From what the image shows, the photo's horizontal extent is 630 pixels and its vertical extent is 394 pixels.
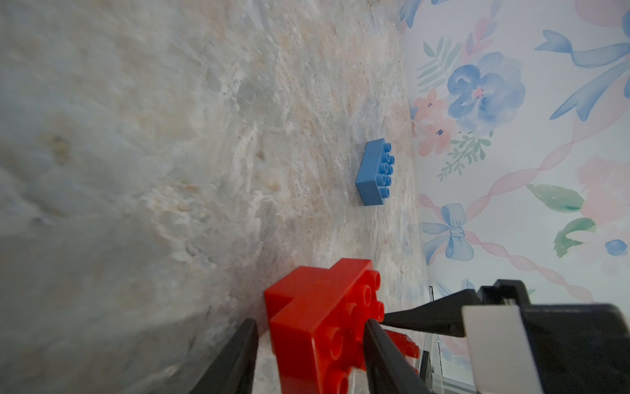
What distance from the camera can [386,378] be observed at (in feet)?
0.22

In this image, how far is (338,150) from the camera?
18.9 centimetres

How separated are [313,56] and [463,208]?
528 millimetres

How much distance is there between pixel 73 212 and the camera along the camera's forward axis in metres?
0.06

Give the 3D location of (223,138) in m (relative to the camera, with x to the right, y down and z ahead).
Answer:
(-0.039, -0.023, 0.094)

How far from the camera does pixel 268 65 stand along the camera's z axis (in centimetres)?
12.3

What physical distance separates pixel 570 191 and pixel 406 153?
32.9cm

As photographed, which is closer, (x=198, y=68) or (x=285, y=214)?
(x=198, y=68)

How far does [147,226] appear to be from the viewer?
6.8 cm

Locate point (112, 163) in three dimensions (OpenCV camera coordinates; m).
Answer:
(-0.058, -0.009, 0.063)

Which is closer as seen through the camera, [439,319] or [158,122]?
[158,122]

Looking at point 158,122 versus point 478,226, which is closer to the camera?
point 158,122

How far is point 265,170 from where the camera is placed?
0.374 feet

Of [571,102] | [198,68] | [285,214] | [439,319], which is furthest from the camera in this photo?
[571,102]

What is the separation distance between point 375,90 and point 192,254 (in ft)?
0.95

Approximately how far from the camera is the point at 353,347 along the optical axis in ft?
0.28

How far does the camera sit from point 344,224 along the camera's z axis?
0.19 meters

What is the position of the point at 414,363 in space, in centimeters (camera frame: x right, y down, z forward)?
(17.1, 26.8, 37.9)

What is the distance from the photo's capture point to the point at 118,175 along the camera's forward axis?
0.208 feet

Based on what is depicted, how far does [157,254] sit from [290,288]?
0.180 feet

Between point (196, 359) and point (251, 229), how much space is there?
0.161 feet

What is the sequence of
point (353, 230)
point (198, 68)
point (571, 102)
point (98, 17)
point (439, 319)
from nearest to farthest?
point (98, 17)
point (198, 68)
point (439, 319)
point (353, 230)
point (571, 102)

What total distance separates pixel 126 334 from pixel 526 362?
131 millimetres
